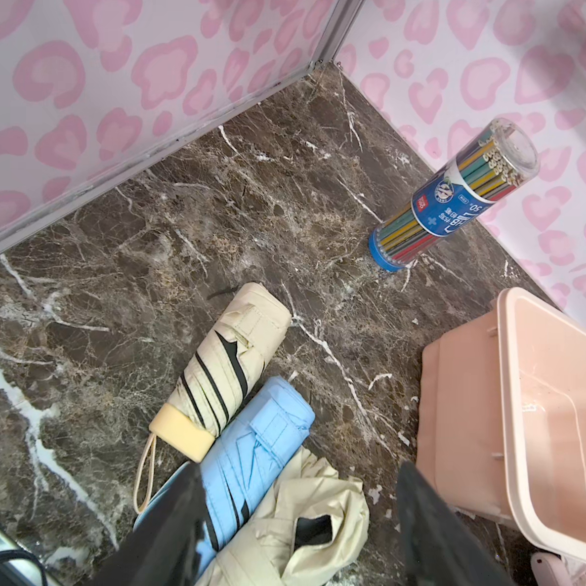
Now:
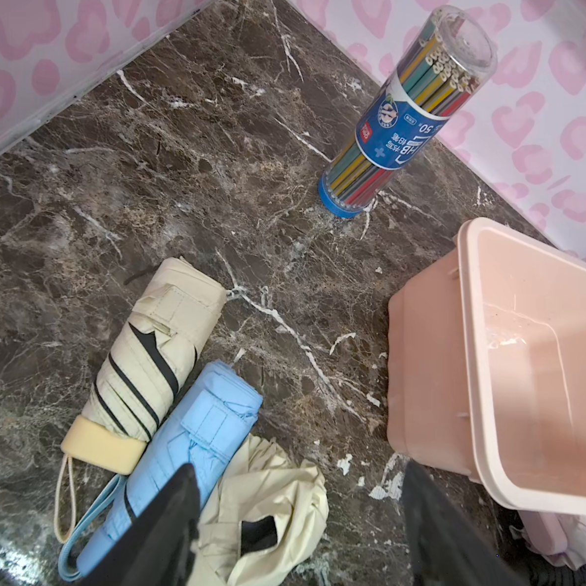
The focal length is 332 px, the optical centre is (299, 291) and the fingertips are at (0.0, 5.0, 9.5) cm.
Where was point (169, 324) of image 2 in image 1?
[248, 337]
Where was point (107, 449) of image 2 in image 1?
[187, 436]
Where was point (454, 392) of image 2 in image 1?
[488, 434]
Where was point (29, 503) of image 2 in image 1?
[113, 474]
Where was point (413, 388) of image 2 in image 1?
[444, 431]
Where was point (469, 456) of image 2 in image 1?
[501, 493]
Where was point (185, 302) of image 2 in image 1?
[261, 321]
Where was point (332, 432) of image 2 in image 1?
[366, 462]
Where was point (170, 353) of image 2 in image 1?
[246, 362]
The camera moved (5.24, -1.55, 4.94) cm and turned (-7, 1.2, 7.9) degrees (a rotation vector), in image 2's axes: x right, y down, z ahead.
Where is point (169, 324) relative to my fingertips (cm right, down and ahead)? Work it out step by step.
In image 1: (248, 337)
Lens distortion: small
Without the rotation = (248, 337) rotated by (7, -1.2, -7.9) degrees = (245, 303)
Parallax in x = 245 - 169 = 76 px
Pixels from centre = 245 - 299 = -54 px
Depth = (focal length * move right - pixels from centre * move ahead) / parallax = (332 * 5.24 - (-54) * 4.94) / 76 = (1739.68 - (-266.76)) / 76 = 2006.44 / 76 = 26.4 cm
Right of the camera ≈ -10.4 cm
Down from the camera ≈ 2.4 cm
Offset = (right, down, depth) - fingertips = (-10.4, 2.4, 26.4) - (0.0, 5.0, 9.5) = (-10.4, -2.6, 16.9) cm
Between the fingers? no
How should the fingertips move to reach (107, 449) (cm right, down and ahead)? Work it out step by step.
In image 1: (187, 436)
Lens distortion: small
Without the rotation = (187, 436) rotated by (7, -1.2, -7.9) degrees = (202, 404)
Parallax in x = 202 - 107 = 95 px
Pixels from centre = 202 - 299 = -97 px
Depth = (focal length * move right - pixels from centre * move ahead) / parallax = (332 * 5.24 - (-97) * 4.94) / 95 = (1739.68 - (-479.18)) / 95 = 2218.86 / 95 = 23.4 cm
Right of the camera ≈ -13.5 cm
Down from the camera ≈ 10.4 cm
Offset = (right, down, depth) - fingertips = (-13.5, 10.4, 23.4) - (0.0, 5.0, 9.5) = (-13.5, 5.4, 13.9) cm
Between the fingers? no
